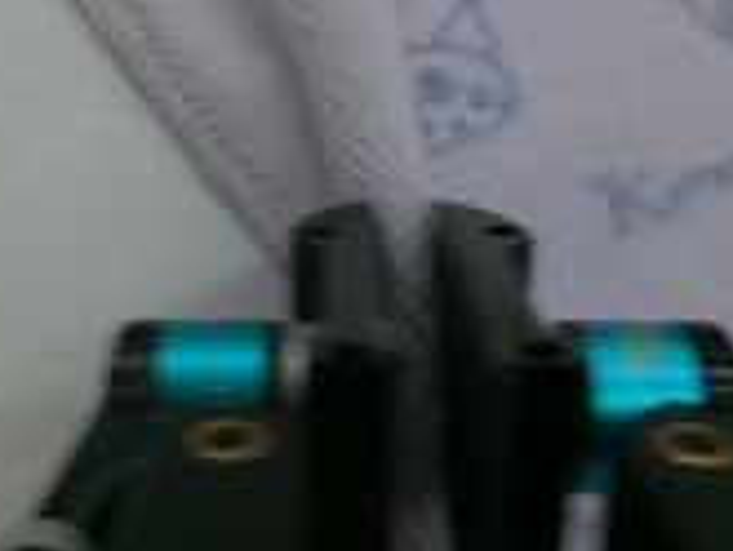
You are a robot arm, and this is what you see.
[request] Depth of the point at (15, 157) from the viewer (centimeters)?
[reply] 12.1
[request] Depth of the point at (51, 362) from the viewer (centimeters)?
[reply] 10.9
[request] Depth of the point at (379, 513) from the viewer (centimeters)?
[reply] 8.0
